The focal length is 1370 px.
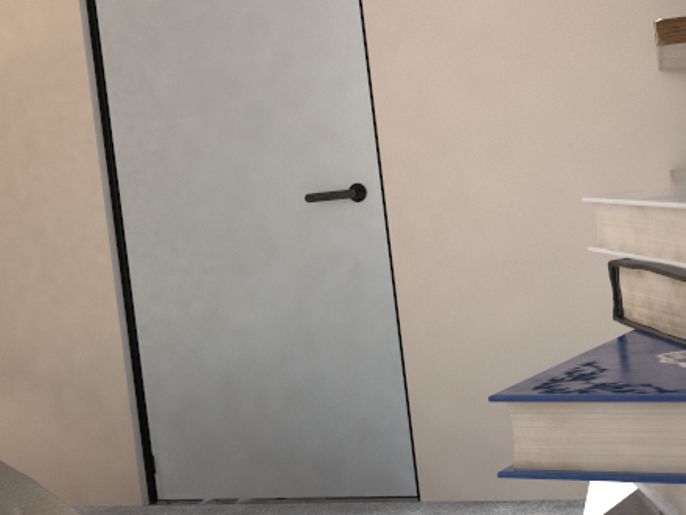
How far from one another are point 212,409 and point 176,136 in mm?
908

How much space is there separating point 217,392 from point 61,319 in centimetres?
61

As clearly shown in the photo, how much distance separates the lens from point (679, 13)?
3.75 metres

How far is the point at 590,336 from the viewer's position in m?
3.96

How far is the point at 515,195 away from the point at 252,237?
91cm

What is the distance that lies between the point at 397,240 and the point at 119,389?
113cm

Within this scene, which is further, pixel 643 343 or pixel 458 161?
pixel 458 161

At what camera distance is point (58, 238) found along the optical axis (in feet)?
15.2

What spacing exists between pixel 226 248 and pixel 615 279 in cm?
396

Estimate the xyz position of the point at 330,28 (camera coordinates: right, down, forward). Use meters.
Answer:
(-0.04, -0.71, 4.23)

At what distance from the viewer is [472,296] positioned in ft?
13.4

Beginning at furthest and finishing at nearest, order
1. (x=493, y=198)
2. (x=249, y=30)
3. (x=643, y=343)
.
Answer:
(x=249, y=30), (x=493, y=198), (x=643, y=343)

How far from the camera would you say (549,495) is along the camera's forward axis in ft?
13.3

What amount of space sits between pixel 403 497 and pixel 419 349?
19.4 inches

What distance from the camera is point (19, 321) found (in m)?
4.75

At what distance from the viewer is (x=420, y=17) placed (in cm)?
405

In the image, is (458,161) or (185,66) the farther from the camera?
(185,66)

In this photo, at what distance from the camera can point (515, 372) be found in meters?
4.06

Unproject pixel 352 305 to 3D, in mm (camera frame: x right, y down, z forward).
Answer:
(30, 150, 4306)

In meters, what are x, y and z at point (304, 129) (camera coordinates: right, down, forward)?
(-0.12, -0.40, 4.30)

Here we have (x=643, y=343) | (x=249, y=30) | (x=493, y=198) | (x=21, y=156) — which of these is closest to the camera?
(x=643, y=343)

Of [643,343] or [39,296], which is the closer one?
[643,343]

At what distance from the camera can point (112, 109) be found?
4.57 meters
